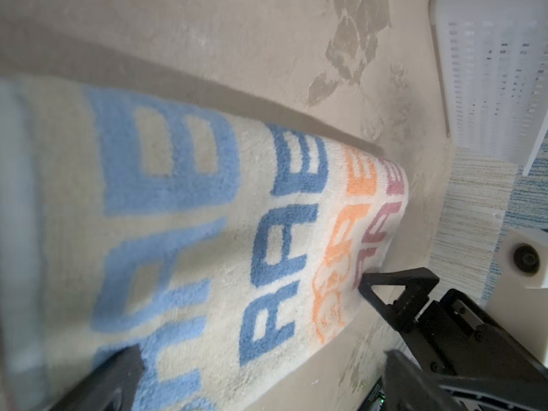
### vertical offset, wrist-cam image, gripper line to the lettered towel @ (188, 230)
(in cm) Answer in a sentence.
The vertical component of the lettered towel's offset from the gripper axis, in the wrist image, is 4.4 centimeters up.

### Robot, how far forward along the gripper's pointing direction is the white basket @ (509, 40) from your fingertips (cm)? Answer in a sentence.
Counting only the direction the gripper points, the white basket is ahead of the jaw tips by 20.4 centimeters.

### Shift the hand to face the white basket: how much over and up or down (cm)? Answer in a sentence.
The in-plane displacement between the gripper axis and the white basket amounts to 22.3 centimeters right and 11.7 centimeters up.

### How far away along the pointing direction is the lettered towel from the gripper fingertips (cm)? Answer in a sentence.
The approach-axis offset between the TCP and the lettered towel is 1.7 centimeters.

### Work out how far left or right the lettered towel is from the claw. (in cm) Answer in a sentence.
Measured sideways from the fingers, the position of the lettered towel is 2.5 centimeters left.

